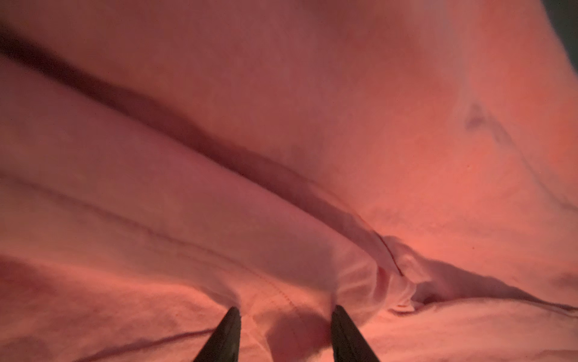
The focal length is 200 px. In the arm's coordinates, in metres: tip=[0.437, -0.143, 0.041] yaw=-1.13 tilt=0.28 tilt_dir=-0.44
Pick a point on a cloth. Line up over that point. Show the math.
Cloth: pixel (284, 160)
Where the gripper would land: (281, 294)
Gap right in the picture ≈ 0.001 m
Gap up in the picture ≈ 0.063 m
Picture right, in the arm's axes = (cos(yaw), sin(yaw)) = (cos(-1.13), sin(-1.13)) = (0.427, -0.904)
Picture up, in the arm's axes = (-sin(yaw), cos(yaw)) = (0.904, 0.427)
Move = gap right × picture right + gap up × picture up = 0.001 × (0.427, -0.904) + 0.063 × (0.904, 0.427) = (0.057, 0.026) m
Target = tip + move = (0.437, -0.143) + (0.057, 0.026) = (0.494, -0.117) m
Distance to move = √(0.057² + 0.026²) = 0.063 m
Lined up before the move (within 0.02 m)? 0.063 ≥ 0.02, so no
